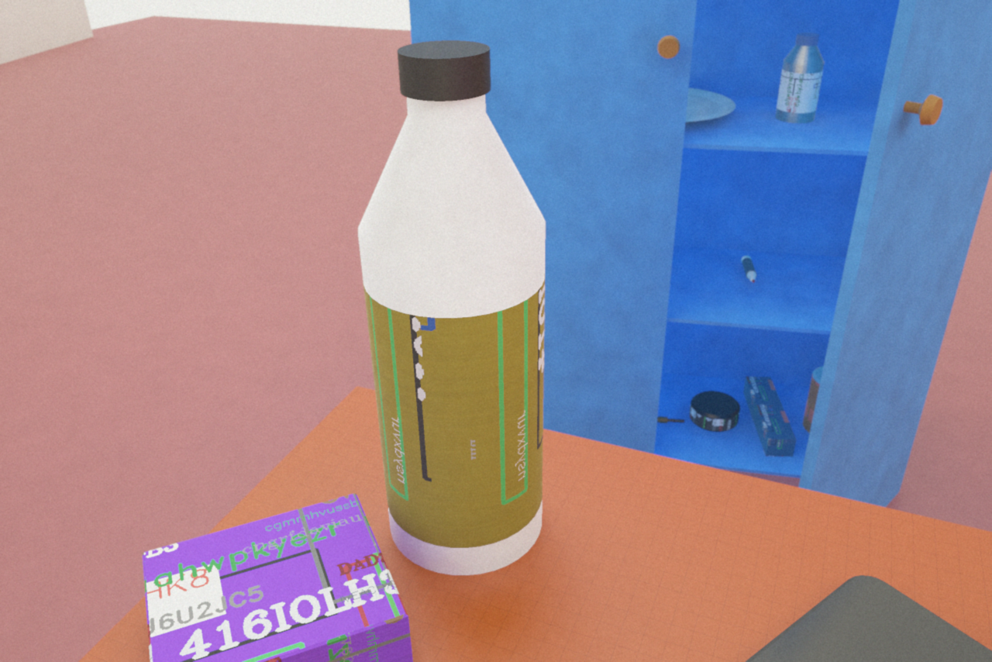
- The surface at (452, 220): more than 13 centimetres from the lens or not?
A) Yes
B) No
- A
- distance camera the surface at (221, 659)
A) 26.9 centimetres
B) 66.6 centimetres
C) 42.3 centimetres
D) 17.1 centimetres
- A
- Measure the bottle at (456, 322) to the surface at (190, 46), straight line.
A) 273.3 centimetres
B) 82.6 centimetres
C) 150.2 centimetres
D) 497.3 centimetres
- D
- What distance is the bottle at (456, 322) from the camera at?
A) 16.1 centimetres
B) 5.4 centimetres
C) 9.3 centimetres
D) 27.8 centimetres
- D
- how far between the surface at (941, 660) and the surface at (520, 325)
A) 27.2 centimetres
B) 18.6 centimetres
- B
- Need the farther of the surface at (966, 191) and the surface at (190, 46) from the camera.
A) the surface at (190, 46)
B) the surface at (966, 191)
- A
